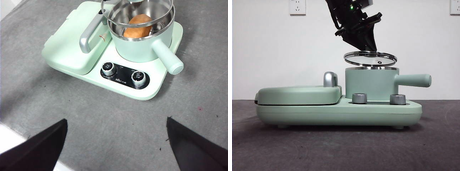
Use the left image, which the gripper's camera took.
I want to point straight at the pot at (143, 48). In my camera view, up or down?
=> Up.
I want to point straight at the orange-brown potato at (137, 32). In my camera view, up or down?
=> Up.
Would the hand remain short of the orange-brown potato at (137, 32) following a 20 cm forward move along its axis?
=> Yes.
Compute the depth of the pot at (143, 48) in camera coordinates. No need to be exact.
=> 36 cm.
how far left or right do the fingers have to go to be in line with the pot at (143, 48)
No need to be exact.
=> Right by 6 cm.
Should you shift left or right to be lined up with the orange-brown potato at (137, 32)?
=> Right.
